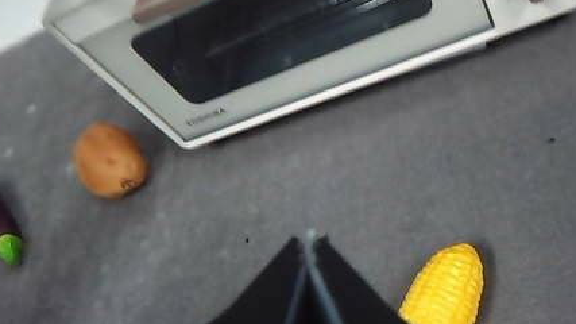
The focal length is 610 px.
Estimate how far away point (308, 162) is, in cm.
51.9
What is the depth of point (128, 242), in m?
0.568
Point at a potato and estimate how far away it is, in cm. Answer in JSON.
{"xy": [111, 165], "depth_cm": 58.4}
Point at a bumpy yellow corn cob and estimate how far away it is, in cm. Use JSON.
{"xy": [441, 300], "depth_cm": 35.1}
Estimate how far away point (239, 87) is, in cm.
50.9
